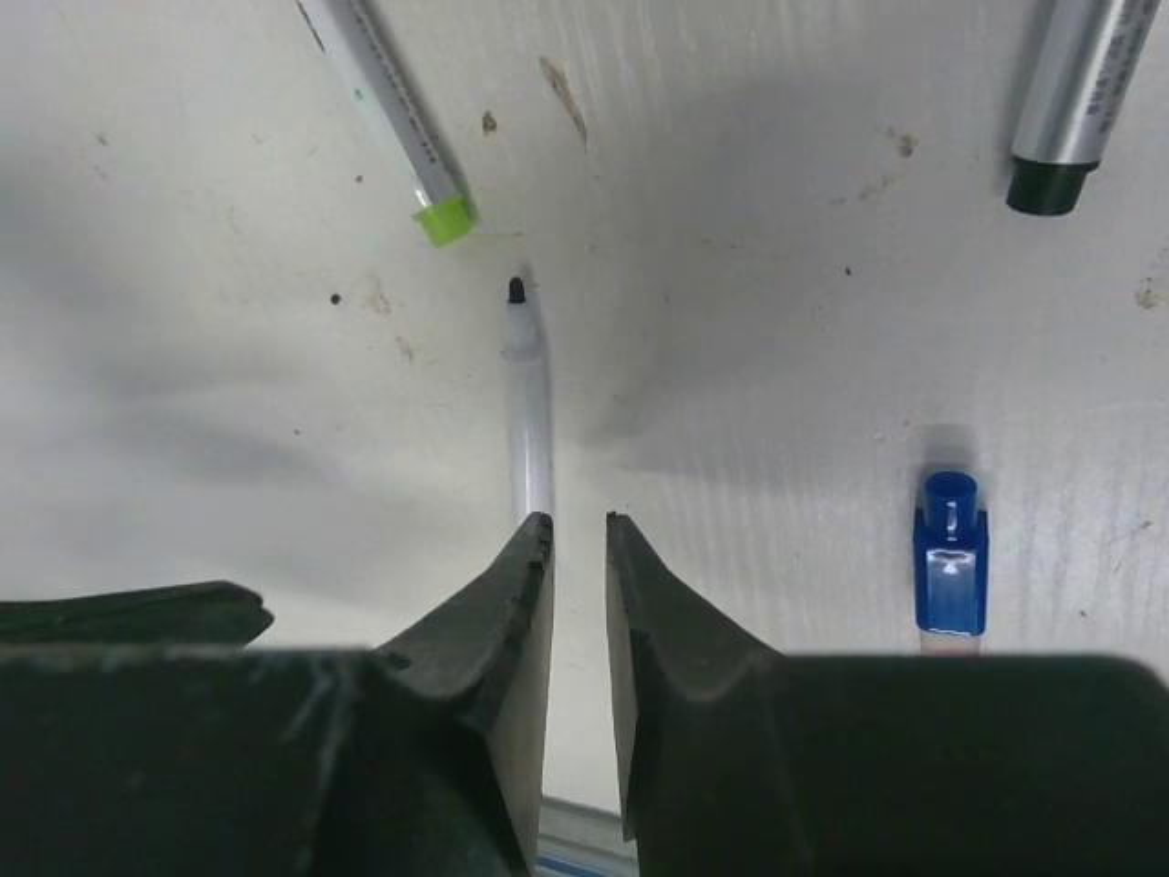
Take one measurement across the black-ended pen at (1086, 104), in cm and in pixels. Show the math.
Physical span ≈ 1.1 cm
Opposite edges: (1030, 84), (1117, 116)
Span in pixels = √((1117 - 1030)² + (116 - 84)²) = 93 px
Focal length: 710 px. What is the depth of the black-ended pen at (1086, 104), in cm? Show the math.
Distance = focal length × physical span / span in pixels = 710 × 1.1 / 93 = 8.4 cm
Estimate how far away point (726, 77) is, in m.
0.112
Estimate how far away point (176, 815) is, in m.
0.030
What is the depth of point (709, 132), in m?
0.117
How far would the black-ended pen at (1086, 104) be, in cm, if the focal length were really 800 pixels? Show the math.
Distance = focal length × physical span / span in pixels = 800 × 1.1 / 93 = 9.5 cm
